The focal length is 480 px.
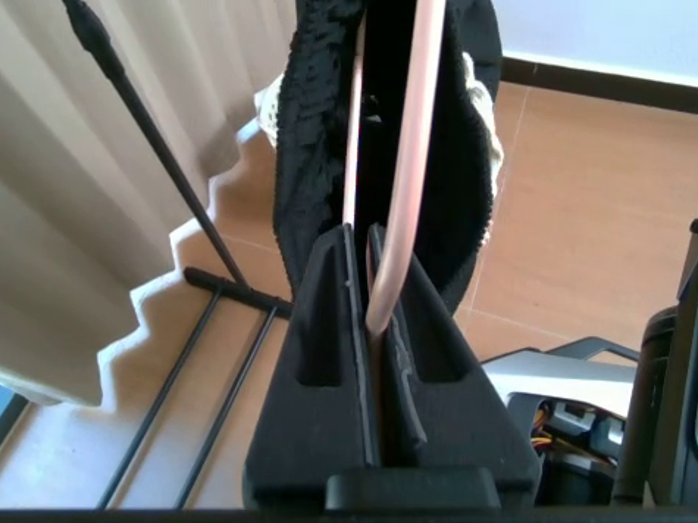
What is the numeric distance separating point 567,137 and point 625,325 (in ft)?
1.98

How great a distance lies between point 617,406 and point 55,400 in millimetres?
1195

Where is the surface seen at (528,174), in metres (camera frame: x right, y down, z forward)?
(0.518, -0.254, 1.413)

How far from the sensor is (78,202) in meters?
0.91

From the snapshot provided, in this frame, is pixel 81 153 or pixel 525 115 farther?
pixel 525 115

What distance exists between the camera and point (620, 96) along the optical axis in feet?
4.98

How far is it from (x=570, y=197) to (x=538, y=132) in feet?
0.82

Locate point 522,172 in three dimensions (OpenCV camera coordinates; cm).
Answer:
(50.3, -25.9, 141.8)

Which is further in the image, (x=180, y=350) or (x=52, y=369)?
(x=180, y=350)

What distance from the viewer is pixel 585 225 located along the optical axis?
1319 mm

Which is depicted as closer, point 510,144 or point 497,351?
point 497,351

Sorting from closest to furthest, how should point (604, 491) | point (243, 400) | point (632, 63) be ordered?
point (604, 491) < point (243, 400) < point (632, 63)

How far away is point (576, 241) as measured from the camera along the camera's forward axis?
1.29 metres

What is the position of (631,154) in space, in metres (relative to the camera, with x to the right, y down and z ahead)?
(0.816, -0.309, 1.421)

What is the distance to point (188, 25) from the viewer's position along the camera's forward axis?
1002 mm

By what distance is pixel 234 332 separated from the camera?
1.24 meters

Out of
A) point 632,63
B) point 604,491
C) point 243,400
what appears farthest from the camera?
point 632,63

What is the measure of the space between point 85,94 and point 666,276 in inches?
53.79

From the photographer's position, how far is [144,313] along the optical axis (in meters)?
1.28

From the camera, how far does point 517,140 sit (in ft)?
4.85

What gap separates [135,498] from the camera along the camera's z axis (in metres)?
1.07

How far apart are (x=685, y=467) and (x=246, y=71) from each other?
4.152ft

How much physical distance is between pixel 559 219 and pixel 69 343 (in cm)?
127.5
